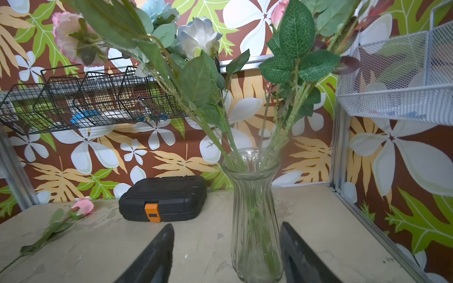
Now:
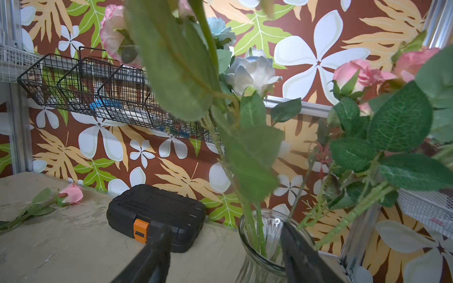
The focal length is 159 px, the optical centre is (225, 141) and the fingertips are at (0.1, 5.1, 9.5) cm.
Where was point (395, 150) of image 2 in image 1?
[302, 55]
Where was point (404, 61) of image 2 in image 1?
out of view
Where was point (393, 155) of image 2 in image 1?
[302, 59]
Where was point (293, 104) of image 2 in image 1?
[243, 56]
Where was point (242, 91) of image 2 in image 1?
[192, 55]
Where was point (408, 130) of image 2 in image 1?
[303, 35]
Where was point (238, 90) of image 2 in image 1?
[190, 55]
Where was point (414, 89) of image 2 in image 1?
[296, 2]
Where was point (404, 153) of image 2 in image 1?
[307, 54]
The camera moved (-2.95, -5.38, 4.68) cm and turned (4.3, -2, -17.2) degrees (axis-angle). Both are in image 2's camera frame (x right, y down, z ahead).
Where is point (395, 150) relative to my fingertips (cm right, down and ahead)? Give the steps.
Same point in image 1: (302, 55)
Lens distortion: small
Corrected for the turn = (302, 55) rotated by (-4.3, 2, 17.2) degrees = (327, 95)
Parallax in x = 327 - 395 = -68 px
Pixels from centre = 327 - 225 = 102 px
Depth = (focal length * move right - pixels from centre * move ahead) / parallax = (159 * (-2.95) - 102 * 4.68) / (-68) = (-469.05 - 477.36) / (-68) = -946.41 / (-68) = 13.9 cm
Right of the camera = (x - centre x) * depth / focal length = (395 - 225) * 13.9 / 159 = 14.9 cm
Down from the camera = (y - centre y) * depth / focal length = (150 - 141) * 13.9 / 159 = 0.8 cm
From the fingertips = (right, down, depth) - fingertips = (14.9, 0.8, 13.9) - (0.1, 5.1, 9.5) = (14.8, -4.3, 4.4) cm
Between the fingers? no
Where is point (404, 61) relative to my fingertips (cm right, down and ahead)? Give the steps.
Same point in image 1: out of view, so can't triangulate
Depth ~ 16.2 cm
Right of the camera ~ 18.2 cm
Down from the camera ~ -7.5 cm
From the fingertips = (right, down, depth) - fingertips = (18.2, -7.5, 16.2) - (0.1, 5.1, 9.5) = (18.1, -12.6, 6.7) cm
Between the fingers? no
